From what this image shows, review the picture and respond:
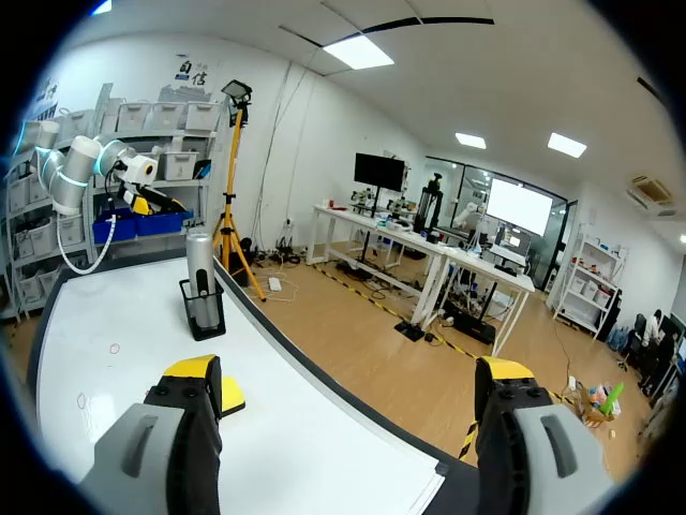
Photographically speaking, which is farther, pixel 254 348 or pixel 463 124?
pixel 463 124

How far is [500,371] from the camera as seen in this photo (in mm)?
69

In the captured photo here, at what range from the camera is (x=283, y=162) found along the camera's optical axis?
2.625m

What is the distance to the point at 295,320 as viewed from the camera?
171.8 centimetres

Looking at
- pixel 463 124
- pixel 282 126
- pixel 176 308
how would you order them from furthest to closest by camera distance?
1. pixel 463 124
2. pixel 282 126
3. pixel 176 308

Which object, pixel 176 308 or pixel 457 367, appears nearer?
pixel 176 308

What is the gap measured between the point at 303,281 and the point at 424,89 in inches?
120.87

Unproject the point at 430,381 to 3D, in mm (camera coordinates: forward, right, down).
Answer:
(1312, 556, 806)

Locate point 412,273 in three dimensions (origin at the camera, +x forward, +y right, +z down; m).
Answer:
(3.334, 0.965, 0.158)

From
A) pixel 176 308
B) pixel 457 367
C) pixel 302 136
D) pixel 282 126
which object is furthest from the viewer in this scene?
pixel 302 136

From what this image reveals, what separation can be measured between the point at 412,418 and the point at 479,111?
3.761m

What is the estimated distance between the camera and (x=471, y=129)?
3.131m

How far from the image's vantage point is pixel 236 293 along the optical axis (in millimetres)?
532

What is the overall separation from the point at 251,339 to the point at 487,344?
2154 mm

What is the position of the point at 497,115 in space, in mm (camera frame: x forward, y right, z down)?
(2222, 2177, -2143)

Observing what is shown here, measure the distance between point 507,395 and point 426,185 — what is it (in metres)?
6.197

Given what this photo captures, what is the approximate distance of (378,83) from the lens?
2.535 meters

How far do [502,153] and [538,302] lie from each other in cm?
310.0

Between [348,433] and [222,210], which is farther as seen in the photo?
[222,210]

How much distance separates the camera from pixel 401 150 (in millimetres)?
4406

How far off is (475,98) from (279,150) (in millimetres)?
2735

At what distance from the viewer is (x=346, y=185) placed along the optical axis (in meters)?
3.609

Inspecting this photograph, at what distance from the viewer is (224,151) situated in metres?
1.961
